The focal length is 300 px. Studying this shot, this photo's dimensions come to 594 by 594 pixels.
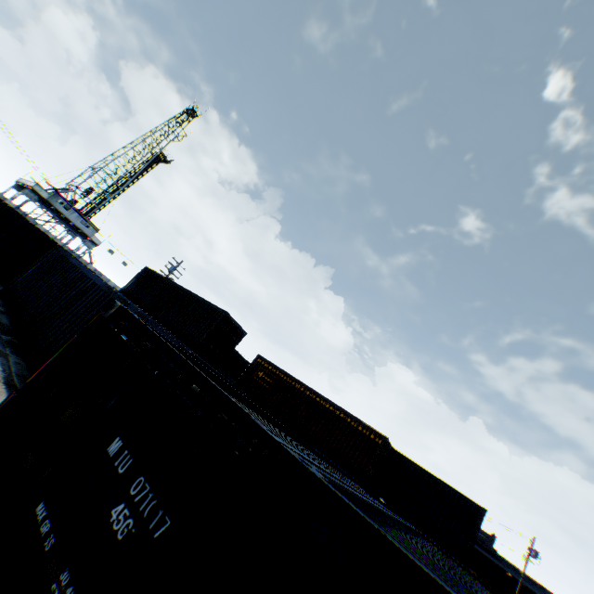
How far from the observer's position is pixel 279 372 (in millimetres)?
23797

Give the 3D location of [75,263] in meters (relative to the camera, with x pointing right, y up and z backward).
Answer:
(-8.86, 1.36, -11.89)

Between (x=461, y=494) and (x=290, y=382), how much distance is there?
12.6 m

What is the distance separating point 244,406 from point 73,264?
37.0 ft

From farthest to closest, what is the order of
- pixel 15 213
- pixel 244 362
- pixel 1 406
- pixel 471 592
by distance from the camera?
pixel 244 362, pixel 15 213, pixel 471 592, pixel 1 406

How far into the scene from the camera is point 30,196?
3916 cm

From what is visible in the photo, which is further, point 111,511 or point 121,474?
point 121,474

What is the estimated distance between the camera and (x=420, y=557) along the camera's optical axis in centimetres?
292

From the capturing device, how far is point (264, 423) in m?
4.50

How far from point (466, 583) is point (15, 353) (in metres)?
11.7

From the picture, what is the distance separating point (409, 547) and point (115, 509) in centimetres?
300

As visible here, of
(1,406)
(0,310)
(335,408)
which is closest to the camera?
(1,406)

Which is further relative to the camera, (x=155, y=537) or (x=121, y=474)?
(x=121, y=474)

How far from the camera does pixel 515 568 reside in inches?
1730

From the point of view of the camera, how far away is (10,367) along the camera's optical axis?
25.1 ft

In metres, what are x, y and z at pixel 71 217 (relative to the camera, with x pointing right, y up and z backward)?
(-31.78, 11.21, -41.94)

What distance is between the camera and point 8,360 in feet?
25.9

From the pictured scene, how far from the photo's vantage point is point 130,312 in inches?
122

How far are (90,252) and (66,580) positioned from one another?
59.9 m

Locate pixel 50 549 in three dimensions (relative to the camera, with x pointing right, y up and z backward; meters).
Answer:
(-1.49, -1.53, -1.80)

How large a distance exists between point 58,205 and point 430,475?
170 feet

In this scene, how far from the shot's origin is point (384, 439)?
18125mm

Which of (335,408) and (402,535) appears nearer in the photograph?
(402,535)
